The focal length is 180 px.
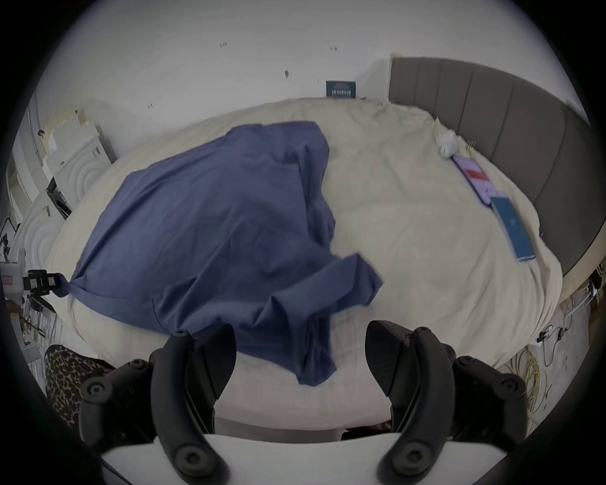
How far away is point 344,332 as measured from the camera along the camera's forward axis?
5.40 inches

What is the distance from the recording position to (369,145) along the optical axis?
31.8cm

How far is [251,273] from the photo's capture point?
161 mm

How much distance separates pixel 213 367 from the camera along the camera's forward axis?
0.062 m

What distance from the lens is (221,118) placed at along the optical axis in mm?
682

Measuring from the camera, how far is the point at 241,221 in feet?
0.660

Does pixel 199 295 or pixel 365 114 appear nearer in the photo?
pixel 199 295

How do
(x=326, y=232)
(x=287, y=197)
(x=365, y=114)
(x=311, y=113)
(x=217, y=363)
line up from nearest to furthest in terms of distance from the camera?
(x=217, y=363) → (x=326, y=232) → (x=287, y=197) → (x=365, y=114) → (x=311, y=113)

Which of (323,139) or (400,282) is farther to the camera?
(323,139)

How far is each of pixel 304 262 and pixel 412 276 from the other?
0.111 m

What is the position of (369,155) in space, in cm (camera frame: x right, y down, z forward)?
(12.2, -16.4, 29.5)

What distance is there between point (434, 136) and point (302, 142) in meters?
0.393

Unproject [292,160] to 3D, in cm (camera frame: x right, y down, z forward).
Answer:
(-1.8, -13.8, 28.1)

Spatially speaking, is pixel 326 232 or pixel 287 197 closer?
pixel 326 232

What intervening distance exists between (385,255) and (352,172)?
15.4 cm

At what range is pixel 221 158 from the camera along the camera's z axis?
1.054 ft

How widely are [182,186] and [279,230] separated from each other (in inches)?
9.78

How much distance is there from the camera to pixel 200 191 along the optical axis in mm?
261

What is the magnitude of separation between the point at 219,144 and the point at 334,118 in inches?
13.17

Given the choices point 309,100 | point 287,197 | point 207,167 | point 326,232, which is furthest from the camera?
point 309,100

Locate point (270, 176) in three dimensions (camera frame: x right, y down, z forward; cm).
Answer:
(-5.0, -10.1, 25.8)

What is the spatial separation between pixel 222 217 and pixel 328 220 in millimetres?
137

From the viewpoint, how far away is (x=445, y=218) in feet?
0.650
